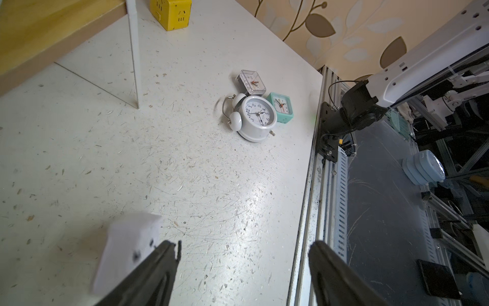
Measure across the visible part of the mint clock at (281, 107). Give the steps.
True size: about 7.4 cm
Opposite edges: (275, 93), (288, 120)
Size in the image = sqrt((288 - 275)^2 + (120 - 93)^2) = 30 px
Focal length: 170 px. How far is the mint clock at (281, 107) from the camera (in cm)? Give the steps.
Depth = focal length * true size / size in the image = 170 * 7.4 / 30 = 41.9 cm
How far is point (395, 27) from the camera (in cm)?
53.3
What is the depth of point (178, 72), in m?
0.35
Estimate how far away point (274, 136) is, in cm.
40.3
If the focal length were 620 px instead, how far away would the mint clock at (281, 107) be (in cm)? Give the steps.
Depth = focal length * true size / size in the image = 620 * 7.4 / 30 = 152.9 cm
